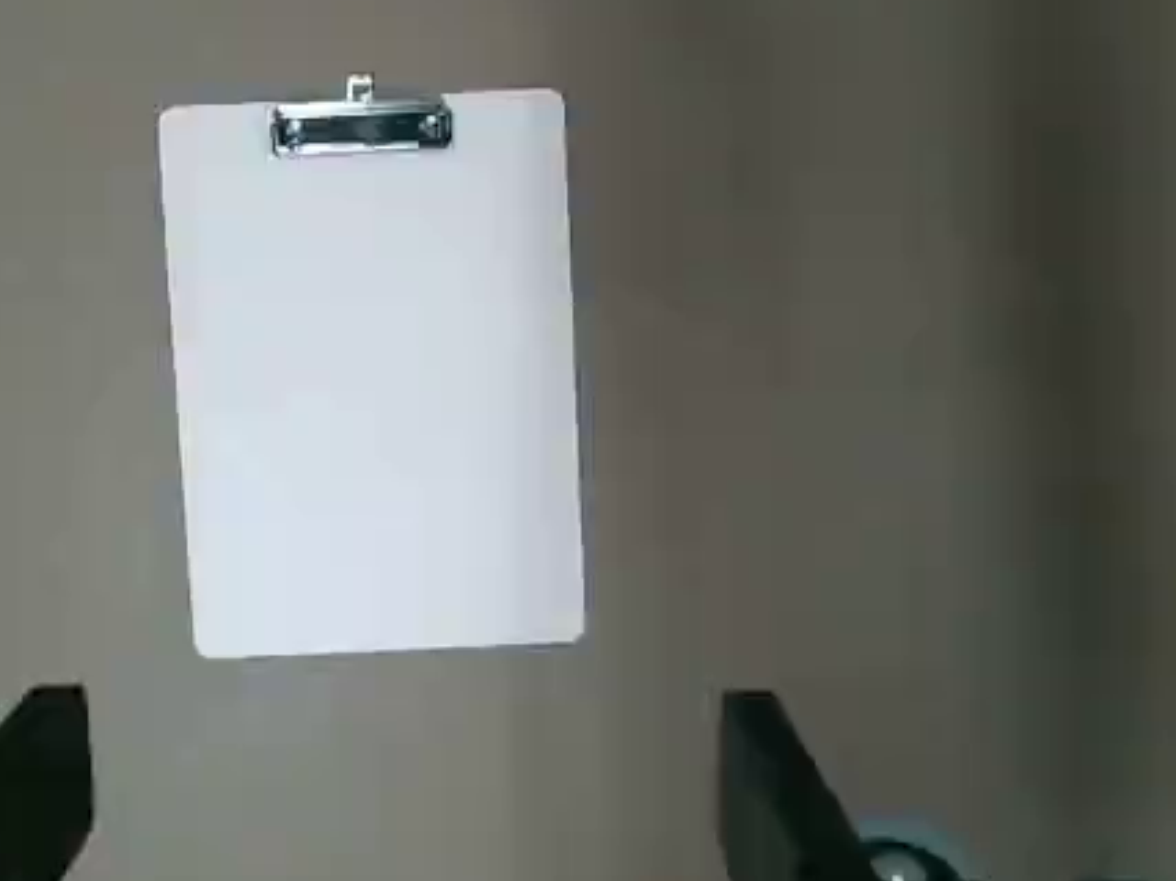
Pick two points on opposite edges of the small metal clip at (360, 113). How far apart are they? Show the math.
True size ≈ 9.6 cm
Endpoints: (272, 118), (448, 109)
Apparent size = √((448 - 272)² + (118 - 109)²) = 176 px
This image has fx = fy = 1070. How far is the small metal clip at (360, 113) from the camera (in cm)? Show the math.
Distance from the camera = focal length × true size / apparent size = 1070 × 9.6 / 176 = 58.4 cm
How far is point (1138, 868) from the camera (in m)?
0.614
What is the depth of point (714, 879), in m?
0.614
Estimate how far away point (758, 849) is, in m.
0.118
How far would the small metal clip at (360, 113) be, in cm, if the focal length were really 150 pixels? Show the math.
Distance from the camera = focal length × true size / apparent size = 150 × 9.6 / 176 = 8.2 cm
